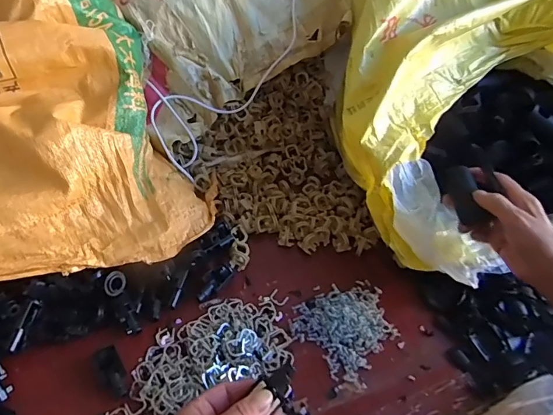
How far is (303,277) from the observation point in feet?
1.799

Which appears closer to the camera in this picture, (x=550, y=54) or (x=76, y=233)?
(x=76, y=233)

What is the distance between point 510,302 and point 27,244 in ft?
1.764

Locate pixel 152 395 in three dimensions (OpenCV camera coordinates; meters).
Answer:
(-0.128, 0.187, 0.440)

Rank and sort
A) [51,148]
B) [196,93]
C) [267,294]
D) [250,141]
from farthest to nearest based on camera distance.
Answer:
[250,141] > [196,93] > [267,294] > [51,148]

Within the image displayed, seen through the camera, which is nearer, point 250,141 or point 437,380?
point 437,380

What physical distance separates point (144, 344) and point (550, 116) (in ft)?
1.950

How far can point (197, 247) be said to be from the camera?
0.522 metres

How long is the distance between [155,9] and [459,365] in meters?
0.593

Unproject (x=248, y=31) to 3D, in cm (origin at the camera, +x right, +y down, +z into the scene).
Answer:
(-4.3, -26.0, 59.3)

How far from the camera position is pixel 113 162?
1.588 ft

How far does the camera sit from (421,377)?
0.480 metres

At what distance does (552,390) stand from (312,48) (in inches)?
19.26

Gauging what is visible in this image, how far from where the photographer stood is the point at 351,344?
490mm

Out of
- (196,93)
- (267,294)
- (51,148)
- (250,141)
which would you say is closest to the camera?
(51,148)

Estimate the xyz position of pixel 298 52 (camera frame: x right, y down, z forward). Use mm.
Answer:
(30, -229, 601)

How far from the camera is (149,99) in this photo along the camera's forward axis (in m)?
0.575

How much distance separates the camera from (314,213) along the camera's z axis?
23.57 inches

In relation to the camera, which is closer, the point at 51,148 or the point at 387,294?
the point at 51,148

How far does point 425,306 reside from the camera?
1.733 feet

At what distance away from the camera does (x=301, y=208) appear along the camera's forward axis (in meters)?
0.594

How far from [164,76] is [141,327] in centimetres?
35.6

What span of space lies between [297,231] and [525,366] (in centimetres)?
28.2
